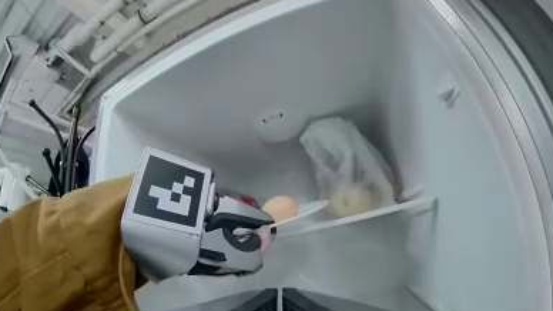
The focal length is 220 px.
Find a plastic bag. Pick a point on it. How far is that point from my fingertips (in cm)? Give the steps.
Where the fingertips would meet: at (264, 290), depth ≈ 10.7 cm
Plastic bag: at (354, 174), depth ≈ 38.4 cm
Forward = object depth − fingertip depth = 38.4 − 10.7 = 27.7 cm
Right of the fingertips ≈ 14.7 cm
Down from the fingertips ≈ -7.9 cm
Total distance = √(forward² + right² + down²) = √(27.7² + 14.7² + (-7.9)²) = 32.3 cm
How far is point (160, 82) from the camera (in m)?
0.259
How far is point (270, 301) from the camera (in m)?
0.097
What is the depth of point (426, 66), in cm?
18.5
